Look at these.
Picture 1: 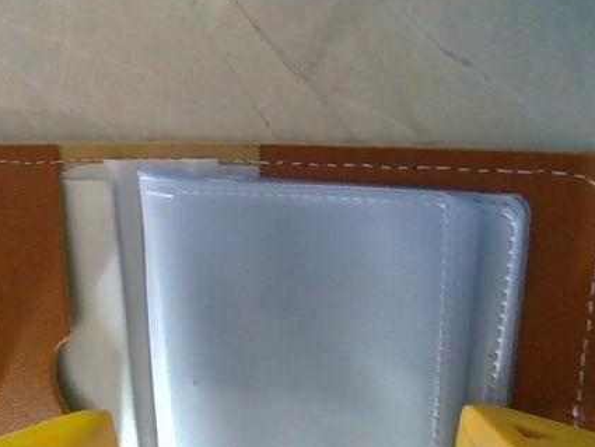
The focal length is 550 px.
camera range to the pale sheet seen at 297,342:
97 millimetres
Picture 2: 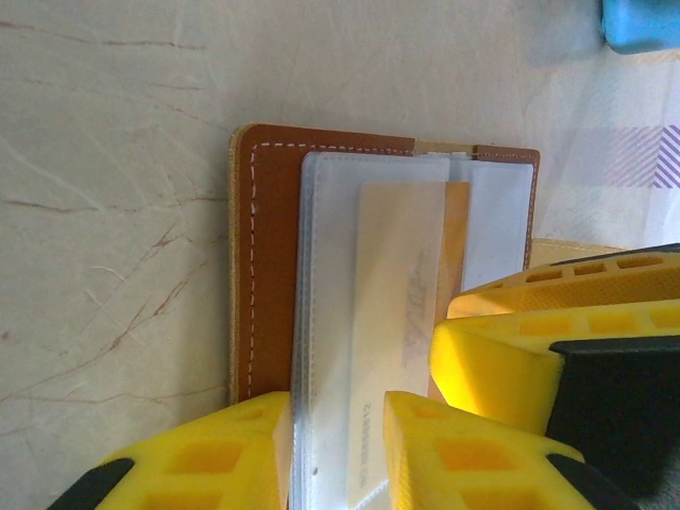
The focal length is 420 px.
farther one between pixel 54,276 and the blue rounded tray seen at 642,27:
The blue rounded tray seen at 642,27
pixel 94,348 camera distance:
66 millimetres
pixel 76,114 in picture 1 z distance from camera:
114 millimetres
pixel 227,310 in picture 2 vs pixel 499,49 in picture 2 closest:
Pixel 227,310 in picture 2
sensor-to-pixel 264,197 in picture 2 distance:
78 millimetres
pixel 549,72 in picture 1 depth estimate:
86 millimetres
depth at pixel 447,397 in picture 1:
93 millimetres
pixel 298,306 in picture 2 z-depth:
87 millimetres
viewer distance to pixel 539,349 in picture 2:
79 millimetres
